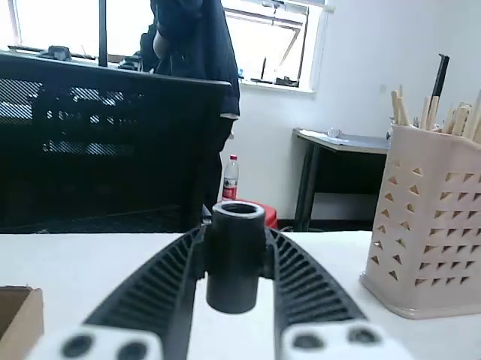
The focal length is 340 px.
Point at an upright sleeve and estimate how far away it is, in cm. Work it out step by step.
Location: (236, 259)
Edge pixels: (231, 313), (240, 201)
Apparent size = sqrt((240 - 231)^2 + (313 - 201)^2) = 112 px
Physical size ≈ 4.1 cm
Distance = focal length * physical size / apparent size = 340 * 4.1 / 112 = 12.4 cm
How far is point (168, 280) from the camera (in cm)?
9.6
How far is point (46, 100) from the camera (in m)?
0.576
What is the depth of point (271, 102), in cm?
182.0
